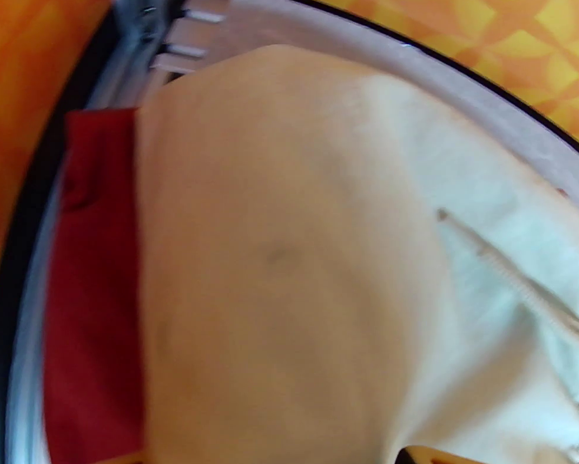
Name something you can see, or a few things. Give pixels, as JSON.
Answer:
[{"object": "shorts", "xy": [276, 302]}]

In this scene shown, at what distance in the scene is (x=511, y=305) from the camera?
168mm

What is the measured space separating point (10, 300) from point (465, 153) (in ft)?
0.772

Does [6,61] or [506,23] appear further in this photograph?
[506,23]

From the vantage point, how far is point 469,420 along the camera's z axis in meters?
0.152

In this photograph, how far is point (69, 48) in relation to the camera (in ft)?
0.535

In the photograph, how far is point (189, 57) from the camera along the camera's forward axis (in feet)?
0.647

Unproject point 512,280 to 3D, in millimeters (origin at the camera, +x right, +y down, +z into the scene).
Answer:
(107, 21, 165)

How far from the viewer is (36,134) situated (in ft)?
0.533

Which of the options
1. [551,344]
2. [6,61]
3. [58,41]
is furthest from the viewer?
[551,344]

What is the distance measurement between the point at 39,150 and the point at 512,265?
0.243 metres

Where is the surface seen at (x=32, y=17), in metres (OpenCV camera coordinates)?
(-0.107, -0.095, 0.119)

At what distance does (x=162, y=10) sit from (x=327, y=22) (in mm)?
100

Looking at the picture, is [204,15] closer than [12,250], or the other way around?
[12,250]

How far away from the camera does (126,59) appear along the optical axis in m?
0.211

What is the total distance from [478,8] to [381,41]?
0.068 metres

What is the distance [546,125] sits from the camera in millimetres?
243

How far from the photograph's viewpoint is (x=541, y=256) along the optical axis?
0.552 feet
